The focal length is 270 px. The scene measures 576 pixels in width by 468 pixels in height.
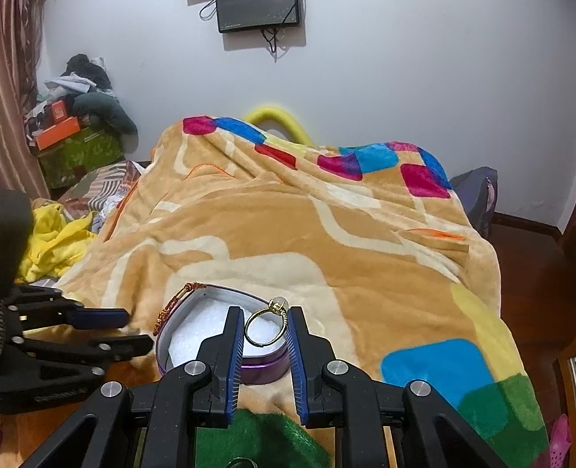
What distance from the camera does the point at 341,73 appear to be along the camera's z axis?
115.2cm

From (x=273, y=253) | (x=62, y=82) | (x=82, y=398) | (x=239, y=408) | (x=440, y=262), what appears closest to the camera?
(x=82, y=398)

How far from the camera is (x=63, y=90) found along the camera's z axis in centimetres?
106.9

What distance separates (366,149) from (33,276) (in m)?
0.90

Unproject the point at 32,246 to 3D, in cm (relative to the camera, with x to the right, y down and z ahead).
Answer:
(-59.5, 1.9, 42.8)

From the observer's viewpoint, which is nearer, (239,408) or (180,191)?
(239,408)

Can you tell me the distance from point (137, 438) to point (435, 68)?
4.964 feet

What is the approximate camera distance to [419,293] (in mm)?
253

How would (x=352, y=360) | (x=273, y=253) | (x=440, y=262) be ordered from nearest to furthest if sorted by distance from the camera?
1. (x=352, y=360)
2. (x=273, y=253)
3. (x=440, y=262)

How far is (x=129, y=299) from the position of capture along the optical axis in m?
0.24

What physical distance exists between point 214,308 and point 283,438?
0.404 feet

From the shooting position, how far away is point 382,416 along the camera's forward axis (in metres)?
0.06

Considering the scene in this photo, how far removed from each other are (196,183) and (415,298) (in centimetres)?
43.6

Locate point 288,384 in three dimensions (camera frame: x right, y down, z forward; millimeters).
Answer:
(2, 113, 183)

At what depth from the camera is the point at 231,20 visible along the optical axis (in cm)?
99.1

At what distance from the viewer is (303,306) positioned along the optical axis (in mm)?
249

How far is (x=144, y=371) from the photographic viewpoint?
7.13 inches

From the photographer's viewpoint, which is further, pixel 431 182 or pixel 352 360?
pixel 431 182

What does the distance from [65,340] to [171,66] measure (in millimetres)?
1572

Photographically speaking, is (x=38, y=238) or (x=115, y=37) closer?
(x=38, y=238)

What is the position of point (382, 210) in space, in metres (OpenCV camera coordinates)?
(0.187, -0.047, 0.517)

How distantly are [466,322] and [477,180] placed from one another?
1.22m

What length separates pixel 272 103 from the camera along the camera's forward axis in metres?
1.31
